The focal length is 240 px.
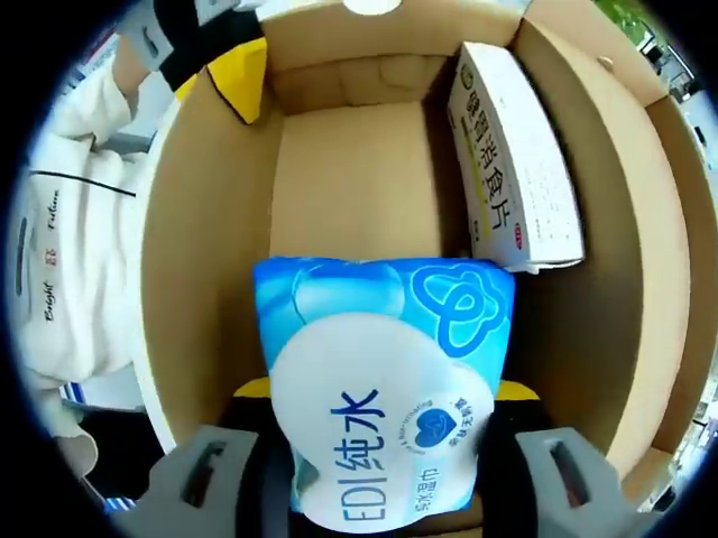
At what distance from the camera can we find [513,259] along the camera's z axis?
3.05 inches

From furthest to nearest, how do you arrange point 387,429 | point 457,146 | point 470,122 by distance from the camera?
1. point 457,146
2. point 470,122
3. point 387,429

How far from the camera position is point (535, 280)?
0.094m

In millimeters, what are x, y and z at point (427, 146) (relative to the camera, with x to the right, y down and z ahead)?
(32, -81, 133)

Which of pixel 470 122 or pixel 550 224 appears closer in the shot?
pixel 550 224

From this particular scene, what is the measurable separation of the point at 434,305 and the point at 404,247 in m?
0.063

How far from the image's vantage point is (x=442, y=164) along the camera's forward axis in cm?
13.2

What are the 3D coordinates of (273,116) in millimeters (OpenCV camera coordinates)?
(-70, -105, 121)

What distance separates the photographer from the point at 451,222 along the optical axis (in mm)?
130

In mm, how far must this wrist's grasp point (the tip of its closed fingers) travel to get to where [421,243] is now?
73

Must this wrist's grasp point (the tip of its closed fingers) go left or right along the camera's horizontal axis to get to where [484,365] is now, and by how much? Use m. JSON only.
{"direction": "right", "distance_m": 0.026}

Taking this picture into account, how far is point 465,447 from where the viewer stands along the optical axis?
0.214ft

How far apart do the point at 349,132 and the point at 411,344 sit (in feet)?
0.446

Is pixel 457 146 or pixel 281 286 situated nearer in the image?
pixel 281 286

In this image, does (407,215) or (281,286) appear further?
(407,215)

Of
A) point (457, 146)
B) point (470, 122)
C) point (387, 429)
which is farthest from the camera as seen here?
point (457, 146)

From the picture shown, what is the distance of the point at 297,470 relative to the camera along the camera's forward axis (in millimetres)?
64

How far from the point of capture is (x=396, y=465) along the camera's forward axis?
2.43 inches

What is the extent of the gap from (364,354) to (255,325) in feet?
0.274

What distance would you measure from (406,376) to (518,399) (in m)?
0.053

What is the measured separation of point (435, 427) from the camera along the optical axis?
63 mm

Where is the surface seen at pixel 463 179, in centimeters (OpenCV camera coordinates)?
(5.0, -5.5, 12.4)

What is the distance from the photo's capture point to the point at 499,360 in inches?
2.95

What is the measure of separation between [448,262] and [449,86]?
12.1 centimetres

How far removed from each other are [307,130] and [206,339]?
0.141 meters

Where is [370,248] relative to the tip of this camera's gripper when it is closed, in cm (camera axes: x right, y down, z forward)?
(-1.5, -7.0, 0.4)
